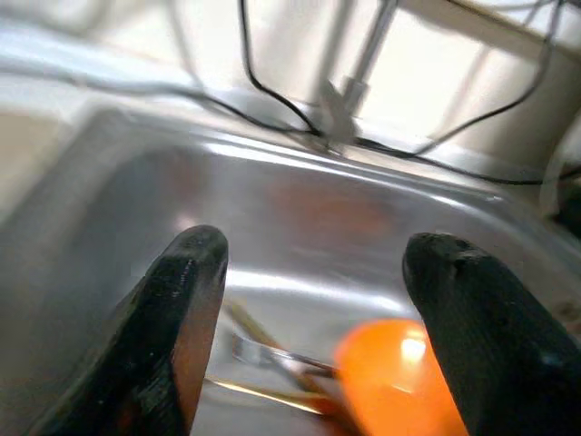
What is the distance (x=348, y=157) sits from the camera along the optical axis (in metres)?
0.466

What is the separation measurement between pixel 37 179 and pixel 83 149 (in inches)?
2.39

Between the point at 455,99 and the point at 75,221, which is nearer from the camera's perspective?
the point at 75,221

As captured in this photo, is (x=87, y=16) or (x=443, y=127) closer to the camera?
(x=87, y=16)

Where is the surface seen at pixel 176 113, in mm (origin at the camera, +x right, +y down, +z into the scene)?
(-126, -109, 398)

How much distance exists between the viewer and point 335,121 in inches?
15.72

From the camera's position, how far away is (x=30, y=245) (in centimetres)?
18.9

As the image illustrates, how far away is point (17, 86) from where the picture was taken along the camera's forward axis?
1.090ft

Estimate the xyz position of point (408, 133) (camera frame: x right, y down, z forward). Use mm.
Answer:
(172, -115, 531)

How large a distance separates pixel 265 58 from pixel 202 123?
0.116 meters

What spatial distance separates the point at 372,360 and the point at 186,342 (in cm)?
37.2

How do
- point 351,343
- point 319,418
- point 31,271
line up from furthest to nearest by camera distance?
point 351,343 > point 319,418 > point 31,271

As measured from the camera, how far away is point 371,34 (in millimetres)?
435

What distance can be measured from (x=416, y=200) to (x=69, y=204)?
0.373m

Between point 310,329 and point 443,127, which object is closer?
point 310,329

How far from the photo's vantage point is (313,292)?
0.484 m

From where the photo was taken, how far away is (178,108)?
1.370 feet

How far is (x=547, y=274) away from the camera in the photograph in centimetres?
39.2

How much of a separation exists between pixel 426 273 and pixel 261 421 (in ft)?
1.000

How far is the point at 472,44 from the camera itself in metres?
0.477

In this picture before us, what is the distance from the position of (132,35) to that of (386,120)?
335 mm

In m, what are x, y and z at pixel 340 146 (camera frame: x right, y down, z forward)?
(0.065, -0.086, 0.473)

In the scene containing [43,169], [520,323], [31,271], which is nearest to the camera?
[520,323]
